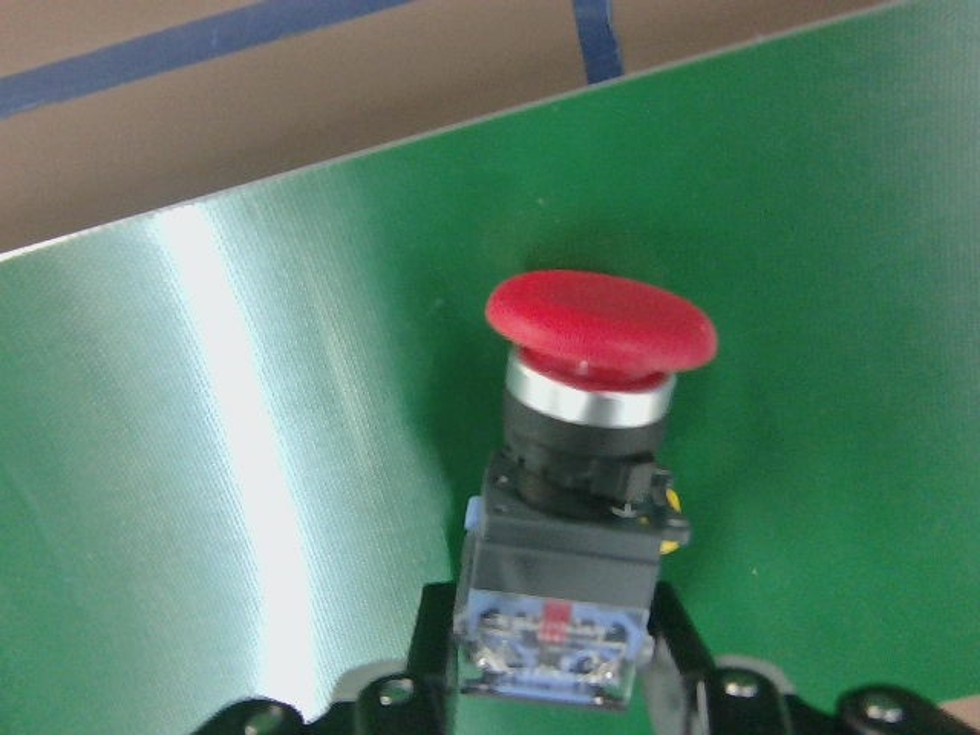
**What does the red button near 607,333 measure lengthwise?**
It's 4.0 cm long.

